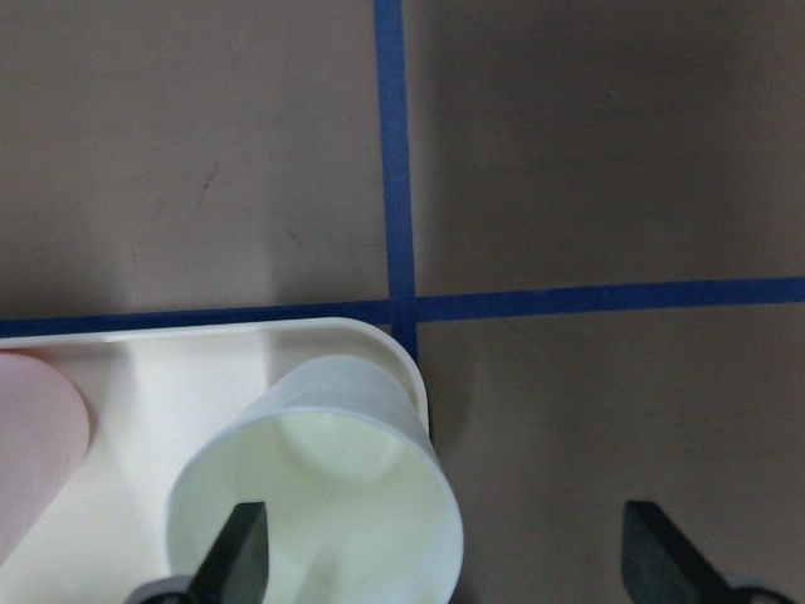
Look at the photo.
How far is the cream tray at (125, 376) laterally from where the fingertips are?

left 12.1 cm

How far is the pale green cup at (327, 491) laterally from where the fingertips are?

left 4.4 cm

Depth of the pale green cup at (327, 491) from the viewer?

roughly 23.3 cm

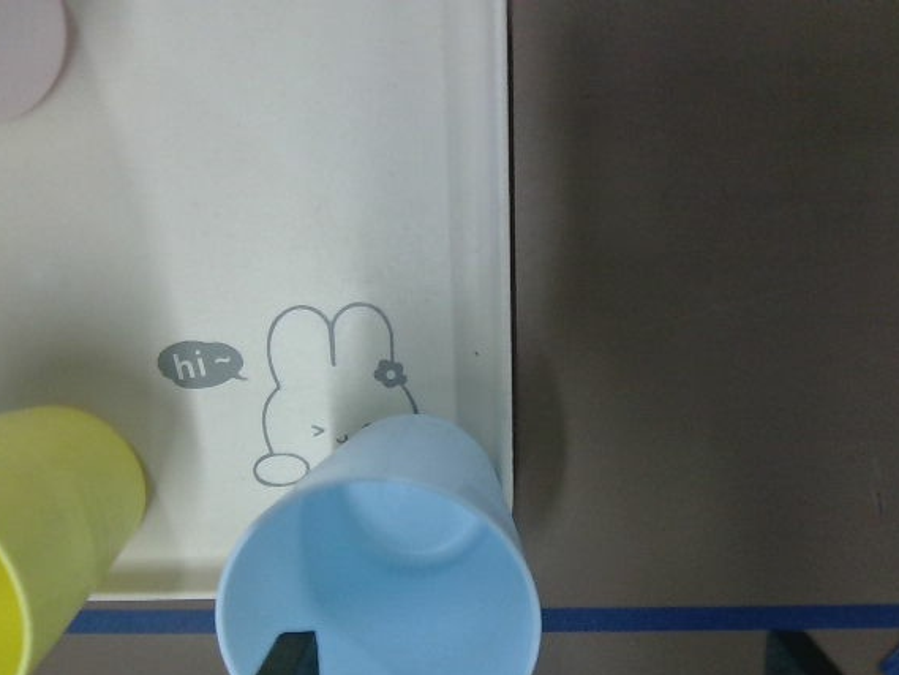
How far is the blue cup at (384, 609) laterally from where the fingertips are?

left 4.7 cm

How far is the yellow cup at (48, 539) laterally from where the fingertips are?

left 12.6 cm

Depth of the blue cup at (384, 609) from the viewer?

roughly 23.3 cm

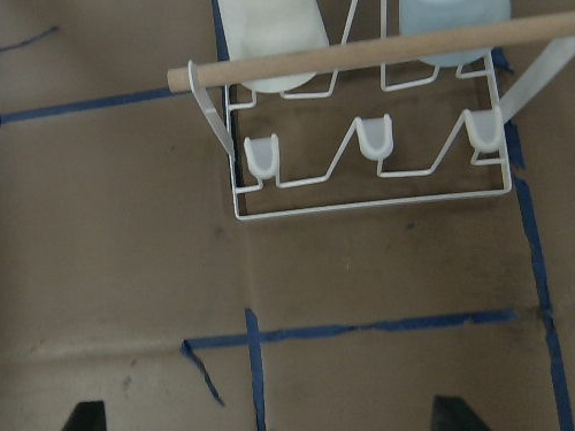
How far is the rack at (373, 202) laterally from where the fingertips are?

right 11.3 cm

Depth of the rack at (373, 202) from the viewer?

roughly 46.0 cm

